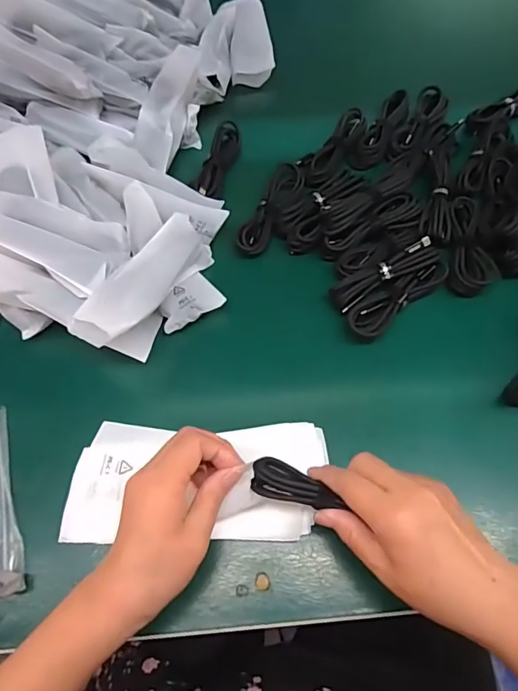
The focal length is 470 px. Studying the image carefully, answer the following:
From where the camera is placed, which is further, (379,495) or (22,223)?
(22,223)

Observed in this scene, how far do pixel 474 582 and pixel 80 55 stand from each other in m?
0.618

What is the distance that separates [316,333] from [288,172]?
0.179 m

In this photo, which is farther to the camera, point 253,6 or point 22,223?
point 253,6

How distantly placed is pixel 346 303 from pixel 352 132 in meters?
0.227

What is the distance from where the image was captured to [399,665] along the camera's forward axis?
0.390m

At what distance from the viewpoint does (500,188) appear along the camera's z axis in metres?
0.495

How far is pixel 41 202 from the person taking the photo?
0.442m

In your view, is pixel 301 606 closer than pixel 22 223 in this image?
Yes

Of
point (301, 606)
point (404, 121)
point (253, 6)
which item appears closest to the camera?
point (301, 606)

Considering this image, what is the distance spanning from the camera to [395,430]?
1.387 feet

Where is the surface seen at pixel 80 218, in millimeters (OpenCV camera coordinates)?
(-167, -118, 441)

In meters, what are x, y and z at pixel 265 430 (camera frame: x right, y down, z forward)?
(0.006, 0.070, 0.390)

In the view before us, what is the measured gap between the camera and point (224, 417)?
0.437 meters

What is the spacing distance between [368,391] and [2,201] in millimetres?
379

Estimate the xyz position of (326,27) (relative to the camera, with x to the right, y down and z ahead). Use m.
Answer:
(0.096, -0.455, 0.679)

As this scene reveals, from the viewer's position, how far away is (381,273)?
0.443m

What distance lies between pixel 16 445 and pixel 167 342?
153mm

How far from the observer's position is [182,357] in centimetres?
44.1

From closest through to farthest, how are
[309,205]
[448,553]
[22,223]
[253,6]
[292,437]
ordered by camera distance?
[448,553], [292,437], [22,223], [309,205], [253,6]

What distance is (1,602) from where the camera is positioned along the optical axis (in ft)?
1.140

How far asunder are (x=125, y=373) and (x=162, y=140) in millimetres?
262

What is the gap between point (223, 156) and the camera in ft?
1.720
